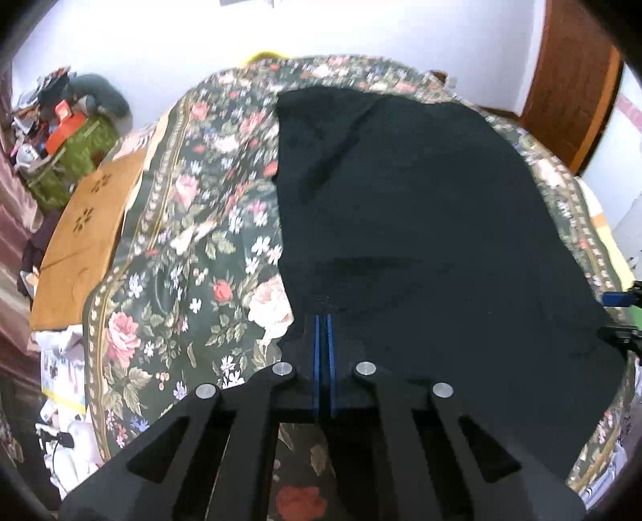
Q1. Kindly provide the distance between the spot at pixel [130, 198] and the spot at pixel [398, 120]. I need it in inches.
A1. approx. 17.4 inches

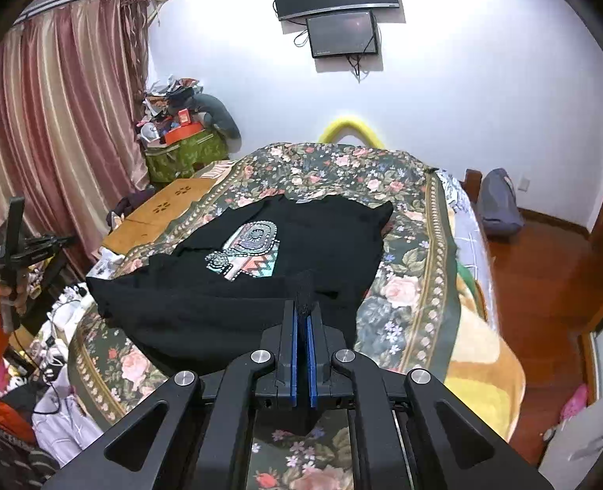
Q2. Kindly provide the distance between the spot at pixel [400, 288] and the spot at pixel [429, 258]. I need it in inches.
A2. approx. 3.0 inches

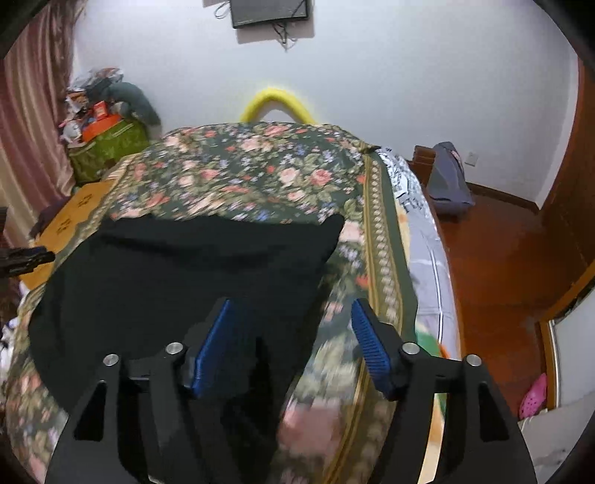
Q3. Kindly provide the distance between the spot at pixel [215, 260] and the spot at pixel [422, 117]. I need it in inches.
A3. approx. 53.6 inches

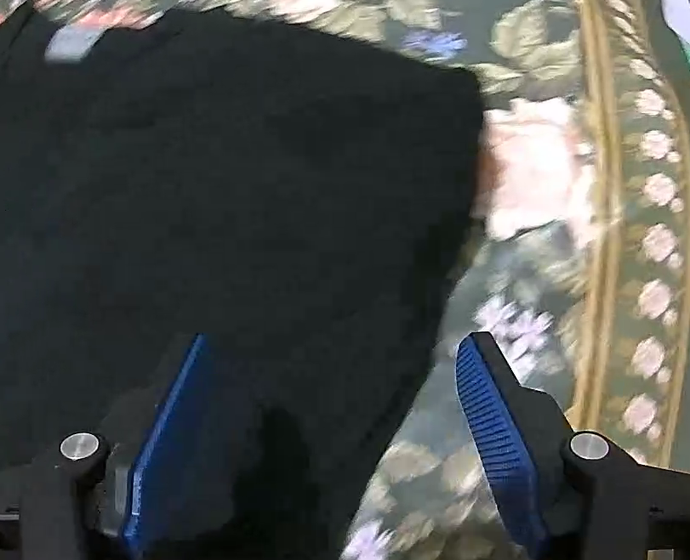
Q4. Kindly provide the distance between the spot at pixel [483, 158] and the spot at pixel [486, 440]. I need it in inches.
A4. approx. 4.5 inches

